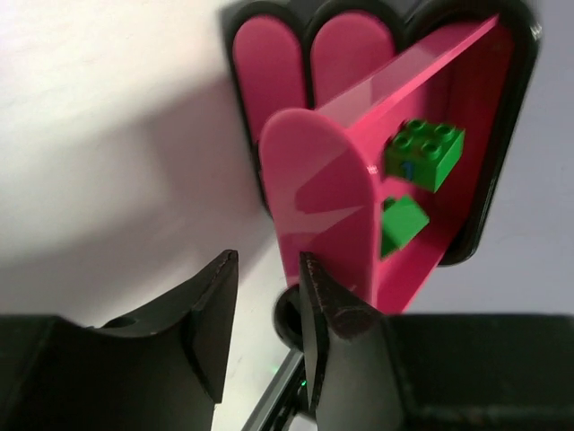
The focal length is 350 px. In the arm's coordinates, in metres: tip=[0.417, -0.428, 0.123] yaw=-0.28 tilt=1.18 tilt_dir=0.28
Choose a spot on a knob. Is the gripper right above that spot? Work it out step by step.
Knob: at (287, 316)
Spot straight below the gripper: (107, 220)
Offset right in the picture ≈ -0.001 m
Offset up in the picture ≈ -0.026 m
Picture right, in the arm's axes = (cos(yaw), sin(yaw)) = (cos(-0.28), sin(-0.28)) = (0.961, -0.276)
Picture up, in the arm's axes = (-sin(yaw), cos(yaw)) = (0.276, 0.961)
Move = offset right × picture right + offset up × picture up = -0.001 × (0.961, -0.276) + (-0.026) × (0.276, 0.961) = (-0.008, -0.025) m
Target = tip + move = (0.417, -0.428) + (-0.008, -0.025) = (0.409, -0.453) m
Length of the move = √((-0.008)² + (-0.025)²) = 0.026 m
Lined up (within 0.02 m)? 0.026 ≥ 0.02, so no
